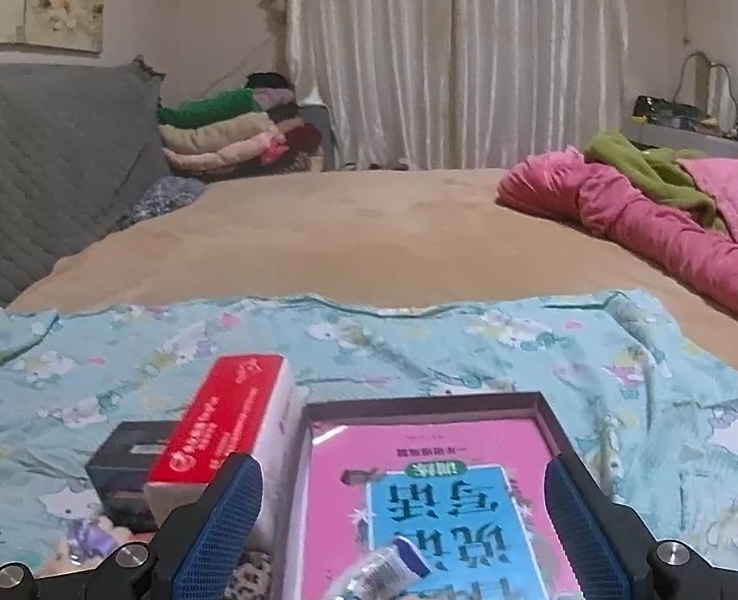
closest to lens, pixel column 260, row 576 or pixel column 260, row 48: pixel column 260, row 576
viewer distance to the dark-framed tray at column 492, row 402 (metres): 0.413
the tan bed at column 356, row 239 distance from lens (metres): 0.979
